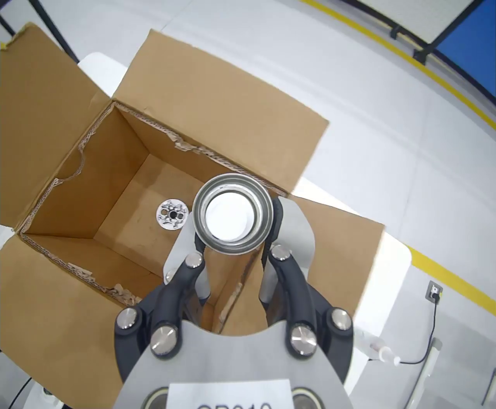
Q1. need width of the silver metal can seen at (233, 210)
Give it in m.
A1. Somewhere near 0.044m.

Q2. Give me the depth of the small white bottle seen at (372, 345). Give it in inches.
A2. About 12.1in from the camera.

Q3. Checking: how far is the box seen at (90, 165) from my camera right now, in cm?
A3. It's roughly 29.0cm from the lens.

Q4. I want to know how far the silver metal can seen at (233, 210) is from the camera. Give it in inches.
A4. Roughly 4.0in.

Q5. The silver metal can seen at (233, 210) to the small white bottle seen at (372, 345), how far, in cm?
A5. Close to 38.7cm.

